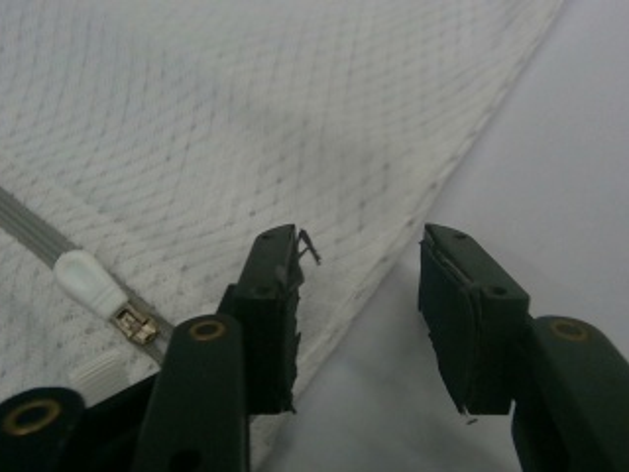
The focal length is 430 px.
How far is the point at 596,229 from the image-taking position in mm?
137

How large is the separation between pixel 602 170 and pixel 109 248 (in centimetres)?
16.5

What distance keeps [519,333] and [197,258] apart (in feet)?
0.285

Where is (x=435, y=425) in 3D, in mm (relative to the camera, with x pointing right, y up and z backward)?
(33, -52, -115)

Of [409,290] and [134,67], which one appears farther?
[134,67]

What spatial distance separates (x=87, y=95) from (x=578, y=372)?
18.0cm

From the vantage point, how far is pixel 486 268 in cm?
7.9

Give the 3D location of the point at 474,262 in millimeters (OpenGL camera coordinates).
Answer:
(31, -5, -82)

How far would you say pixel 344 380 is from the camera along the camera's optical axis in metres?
0.108

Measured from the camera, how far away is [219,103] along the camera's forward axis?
0.520 ft

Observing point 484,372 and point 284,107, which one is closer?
point 484,372

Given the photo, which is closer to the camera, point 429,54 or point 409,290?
point 409,290

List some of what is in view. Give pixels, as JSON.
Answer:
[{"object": "mesh bag", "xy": [203, 128]}]

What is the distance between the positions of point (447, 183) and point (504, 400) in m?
0.076

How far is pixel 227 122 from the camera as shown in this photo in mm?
153

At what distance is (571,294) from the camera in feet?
0.422

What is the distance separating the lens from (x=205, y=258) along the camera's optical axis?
12.3 cm

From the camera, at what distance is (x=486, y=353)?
72 millimetres
